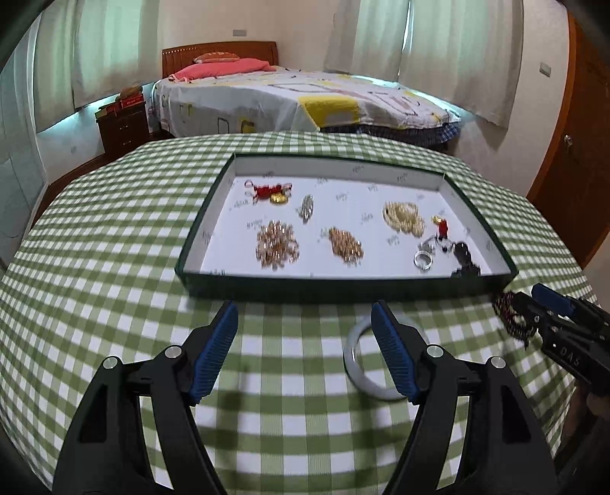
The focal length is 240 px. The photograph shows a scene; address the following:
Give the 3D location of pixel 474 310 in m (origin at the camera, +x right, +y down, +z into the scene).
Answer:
(0.168, 0.064, 0.183)

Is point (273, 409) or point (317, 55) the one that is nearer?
point (273, 409)

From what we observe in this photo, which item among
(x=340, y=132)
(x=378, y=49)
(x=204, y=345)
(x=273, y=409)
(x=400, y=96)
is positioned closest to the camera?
(x=204, y=345)

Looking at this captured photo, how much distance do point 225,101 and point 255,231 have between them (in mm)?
721

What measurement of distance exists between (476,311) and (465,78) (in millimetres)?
1681

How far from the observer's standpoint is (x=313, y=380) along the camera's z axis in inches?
5.46

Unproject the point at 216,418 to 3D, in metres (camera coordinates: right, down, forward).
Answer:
(-0.057, 0.110, 0.112)

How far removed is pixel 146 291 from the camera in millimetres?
173

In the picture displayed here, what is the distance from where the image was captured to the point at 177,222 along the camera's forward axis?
0.242m

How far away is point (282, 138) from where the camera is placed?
457 mm

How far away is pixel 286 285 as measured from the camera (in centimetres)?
16.0

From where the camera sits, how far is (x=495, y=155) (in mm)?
1164

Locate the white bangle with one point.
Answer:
(376, 360)

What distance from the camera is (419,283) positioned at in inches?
6.52

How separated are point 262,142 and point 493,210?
0.461 meters

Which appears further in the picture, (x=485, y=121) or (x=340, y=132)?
(x=485, y=121)

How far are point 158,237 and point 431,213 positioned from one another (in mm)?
344

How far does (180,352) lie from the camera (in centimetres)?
7.0
